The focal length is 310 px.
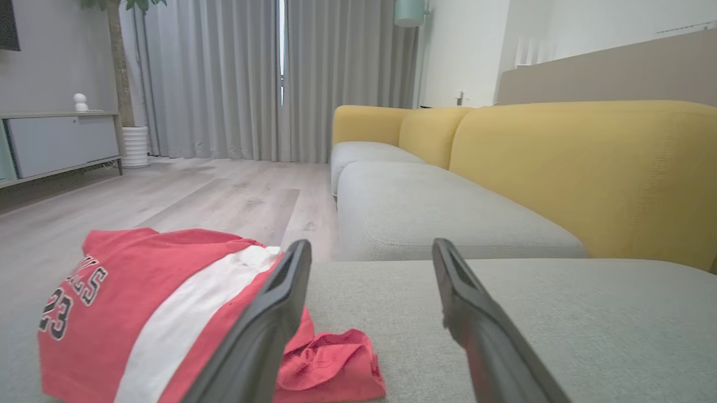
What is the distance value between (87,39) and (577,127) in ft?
11.259

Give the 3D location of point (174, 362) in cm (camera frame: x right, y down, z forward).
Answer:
(-11.7, 10.2, 19.0)

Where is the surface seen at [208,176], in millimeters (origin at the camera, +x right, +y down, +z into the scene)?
(-1258, -209, 2650)

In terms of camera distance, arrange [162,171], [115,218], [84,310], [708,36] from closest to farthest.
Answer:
[84,310] → [708,36] → [115,218] → [162,171]

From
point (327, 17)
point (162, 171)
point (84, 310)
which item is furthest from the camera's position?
point (327, 17)

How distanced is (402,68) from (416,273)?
11.445ft

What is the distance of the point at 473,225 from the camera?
712mm

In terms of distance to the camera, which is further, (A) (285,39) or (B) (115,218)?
(A) (285,39)

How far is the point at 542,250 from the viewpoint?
26.72 inches

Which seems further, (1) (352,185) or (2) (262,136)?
(2) (262,136)

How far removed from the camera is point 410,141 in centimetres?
241.2

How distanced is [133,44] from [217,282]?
3.953 metres

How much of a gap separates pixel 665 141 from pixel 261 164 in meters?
3.203

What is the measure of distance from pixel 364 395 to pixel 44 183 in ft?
9.676

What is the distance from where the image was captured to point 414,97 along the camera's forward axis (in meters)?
3.562

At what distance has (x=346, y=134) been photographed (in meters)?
2.817

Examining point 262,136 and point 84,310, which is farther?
point 262,136

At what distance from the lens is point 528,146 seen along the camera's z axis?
103.9 centimetres

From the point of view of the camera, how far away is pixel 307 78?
3444 mm

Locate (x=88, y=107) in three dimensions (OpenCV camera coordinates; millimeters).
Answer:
(-2184, -762, 2550)

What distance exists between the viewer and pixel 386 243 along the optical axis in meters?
0.653

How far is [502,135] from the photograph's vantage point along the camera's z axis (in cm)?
121.4

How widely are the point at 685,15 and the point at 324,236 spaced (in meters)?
1.654
